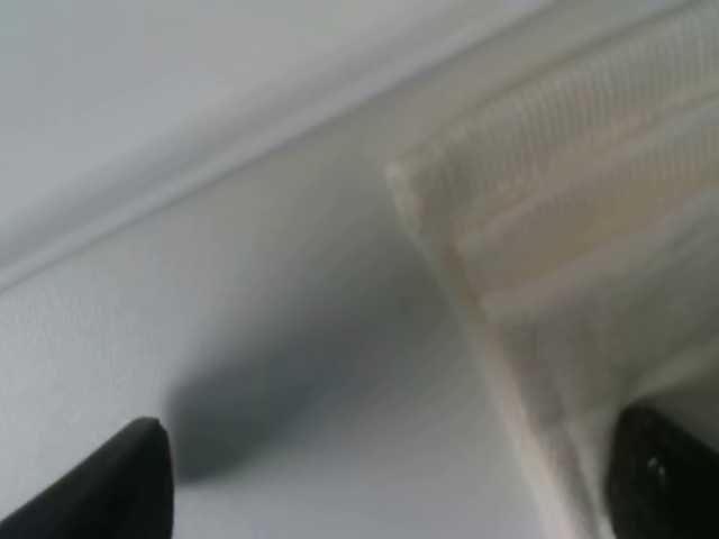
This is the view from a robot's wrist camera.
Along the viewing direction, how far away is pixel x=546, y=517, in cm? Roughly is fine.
roughly 13 cm
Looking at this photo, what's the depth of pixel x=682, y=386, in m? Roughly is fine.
roughly 0.11 m
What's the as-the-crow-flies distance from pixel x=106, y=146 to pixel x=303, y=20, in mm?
roughly 37 mm
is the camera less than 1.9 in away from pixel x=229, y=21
no
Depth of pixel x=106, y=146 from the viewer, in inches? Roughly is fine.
roughly 4 in
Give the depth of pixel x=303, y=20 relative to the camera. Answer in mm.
roughly 106 mm
